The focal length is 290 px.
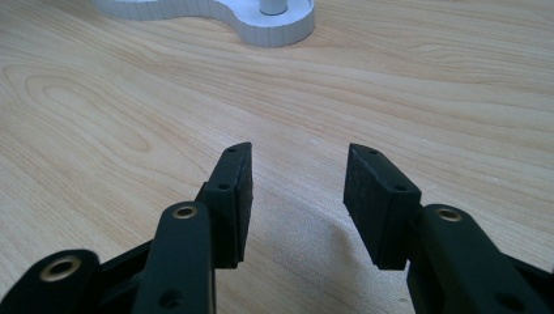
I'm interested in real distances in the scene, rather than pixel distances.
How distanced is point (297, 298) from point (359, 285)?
2.3 cm

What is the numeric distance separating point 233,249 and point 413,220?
4.7 centimetres

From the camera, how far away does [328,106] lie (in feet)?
0.53

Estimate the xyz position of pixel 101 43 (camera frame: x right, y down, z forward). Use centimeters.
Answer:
(-13.5, -8.7, 21.8)

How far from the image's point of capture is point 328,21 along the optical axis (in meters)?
0.21

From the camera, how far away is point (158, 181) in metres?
0.14

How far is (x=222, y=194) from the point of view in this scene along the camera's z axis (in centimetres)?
7.2

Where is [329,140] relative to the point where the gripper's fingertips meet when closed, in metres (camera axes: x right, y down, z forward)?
(0.018, -0.015, 0.033)

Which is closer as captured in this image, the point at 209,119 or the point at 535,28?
the point at 209,119

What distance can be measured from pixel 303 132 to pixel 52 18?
25.7 cm

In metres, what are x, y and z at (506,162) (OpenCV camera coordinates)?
(0.106, 0.003, 0.130)

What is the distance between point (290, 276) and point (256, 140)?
0.07 metres

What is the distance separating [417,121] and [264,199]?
3.58 inches

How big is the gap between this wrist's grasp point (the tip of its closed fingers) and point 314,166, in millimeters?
26

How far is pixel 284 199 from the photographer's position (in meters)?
0.13

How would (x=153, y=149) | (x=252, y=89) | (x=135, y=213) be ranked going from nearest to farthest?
(x=135, y=213) → (x=153, y=149) → (x=252, y=89)

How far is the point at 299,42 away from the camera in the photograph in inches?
7.87

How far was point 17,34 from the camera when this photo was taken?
235 mm

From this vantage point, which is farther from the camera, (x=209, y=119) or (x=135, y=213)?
(x=209, y=119)

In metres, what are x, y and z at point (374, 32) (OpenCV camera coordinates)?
(0.070, -0.089, 0.201)

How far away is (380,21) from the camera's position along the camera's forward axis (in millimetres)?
209

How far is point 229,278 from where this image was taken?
108 mm

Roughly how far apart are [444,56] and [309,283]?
6.46 inches

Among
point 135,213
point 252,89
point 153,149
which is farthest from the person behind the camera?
point 252,89

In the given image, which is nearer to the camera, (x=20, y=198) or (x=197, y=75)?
(x=20, y=198)

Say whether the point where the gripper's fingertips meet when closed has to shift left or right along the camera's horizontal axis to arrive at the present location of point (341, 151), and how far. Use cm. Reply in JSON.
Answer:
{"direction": "right", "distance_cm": 2.3}

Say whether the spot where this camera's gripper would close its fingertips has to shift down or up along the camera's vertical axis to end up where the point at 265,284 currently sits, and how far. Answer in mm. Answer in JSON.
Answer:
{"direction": "down", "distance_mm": 41}
